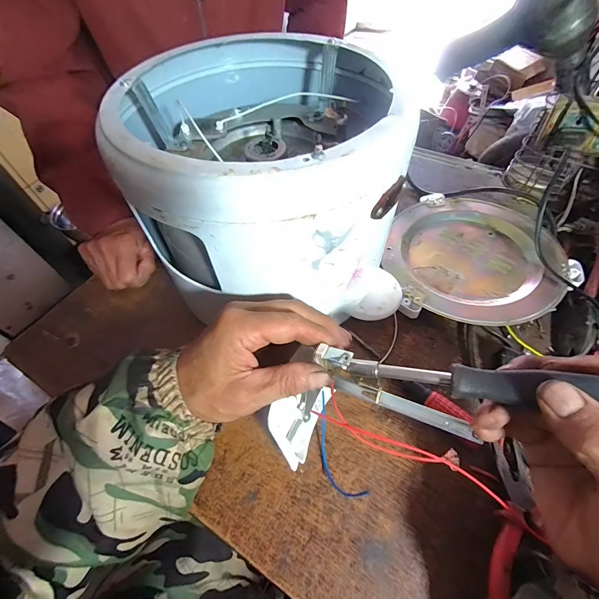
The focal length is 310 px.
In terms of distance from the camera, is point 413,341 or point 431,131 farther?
point 431,131

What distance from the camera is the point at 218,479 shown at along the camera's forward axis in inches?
10.90

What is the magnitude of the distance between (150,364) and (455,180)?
522 millimetres

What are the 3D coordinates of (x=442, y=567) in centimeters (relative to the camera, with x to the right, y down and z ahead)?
(11.0, 20.7, 24.1)

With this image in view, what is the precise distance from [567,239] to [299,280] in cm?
37.5

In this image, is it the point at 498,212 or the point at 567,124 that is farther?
the point at 498,212

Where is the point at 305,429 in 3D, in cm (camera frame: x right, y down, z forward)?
(0.6, 11.7, 28.1)

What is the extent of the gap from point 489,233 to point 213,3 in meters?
0.499

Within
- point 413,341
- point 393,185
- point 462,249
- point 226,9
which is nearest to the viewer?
point 393,185

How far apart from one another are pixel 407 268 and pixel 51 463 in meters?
0.390

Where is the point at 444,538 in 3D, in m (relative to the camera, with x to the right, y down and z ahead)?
(0.116, 0.191, 0.250)

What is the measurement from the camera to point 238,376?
0.214 m

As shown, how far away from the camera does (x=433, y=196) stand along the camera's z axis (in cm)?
45.8

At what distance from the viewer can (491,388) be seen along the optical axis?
179 mm

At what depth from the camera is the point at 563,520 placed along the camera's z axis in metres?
0.180

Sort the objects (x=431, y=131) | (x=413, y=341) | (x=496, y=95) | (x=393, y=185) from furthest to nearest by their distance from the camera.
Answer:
(x=431, y=131), (x=496, y=95), (x=413, y=341), (x=393, y=185)

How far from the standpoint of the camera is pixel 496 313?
0.335 m

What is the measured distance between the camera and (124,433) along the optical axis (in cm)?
21.2

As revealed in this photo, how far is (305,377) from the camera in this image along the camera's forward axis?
0.220 metres

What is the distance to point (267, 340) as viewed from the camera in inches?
8.52

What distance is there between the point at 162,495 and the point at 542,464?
26.0 cm

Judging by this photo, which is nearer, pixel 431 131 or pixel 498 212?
pixel 498 212

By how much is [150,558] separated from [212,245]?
488 millimetres
